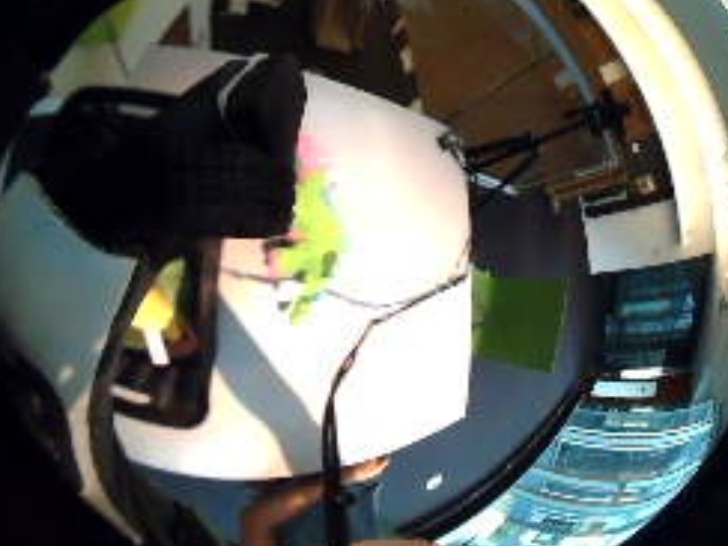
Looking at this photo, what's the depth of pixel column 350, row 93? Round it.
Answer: 0.38 m
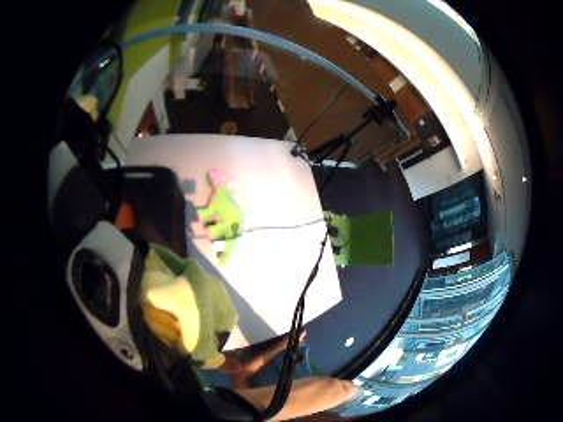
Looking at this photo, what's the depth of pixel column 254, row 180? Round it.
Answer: 0.50 m
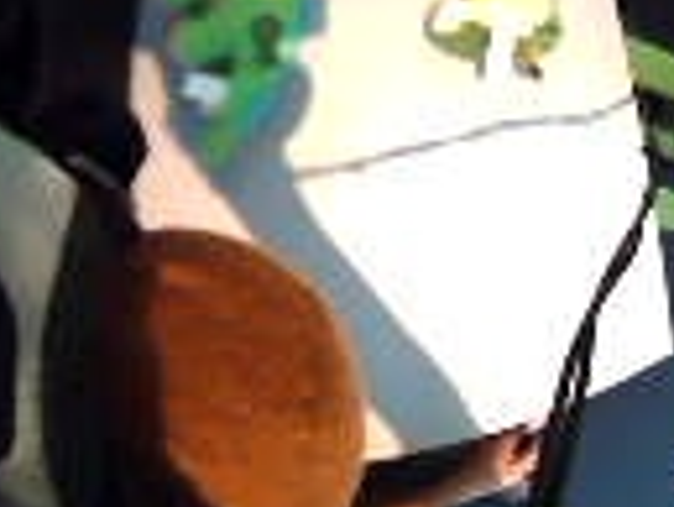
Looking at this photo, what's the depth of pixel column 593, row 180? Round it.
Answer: 0.37 m
